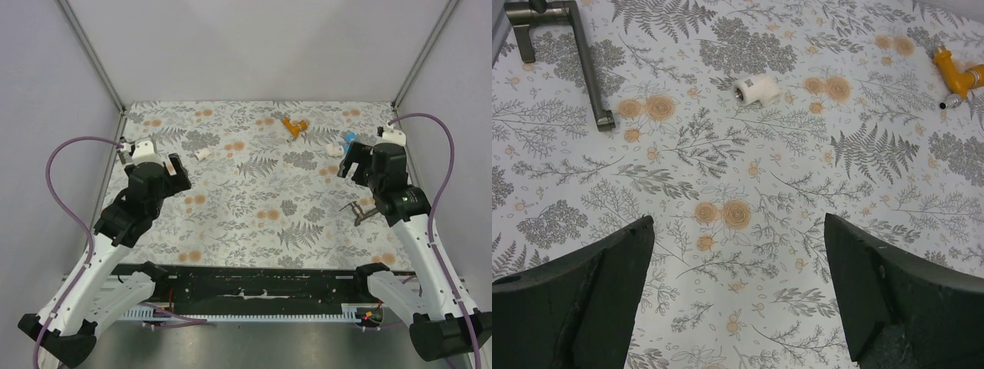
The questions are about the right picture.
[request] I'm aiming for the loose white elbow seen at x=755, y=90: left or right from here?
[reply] Right, no doubt.
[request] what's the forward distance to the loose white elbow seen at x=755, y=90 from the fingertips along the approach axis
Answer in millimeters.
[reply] I'd say 287 mm.
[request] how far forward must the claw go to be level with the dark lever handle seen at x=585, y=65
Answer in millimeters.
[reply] 289 mm ahead.
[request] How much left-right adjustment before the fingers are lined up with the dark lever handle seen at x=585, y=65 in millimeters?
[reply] Estimate: 200 mm to the left.
